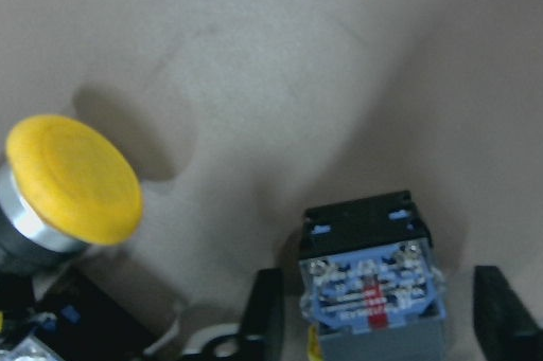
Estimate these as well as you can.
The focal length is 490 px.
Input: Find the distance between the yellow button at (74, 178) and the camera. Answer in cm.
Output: 11.8 cm.
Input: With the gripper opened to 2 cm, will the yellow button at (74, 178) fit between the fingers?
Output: No.
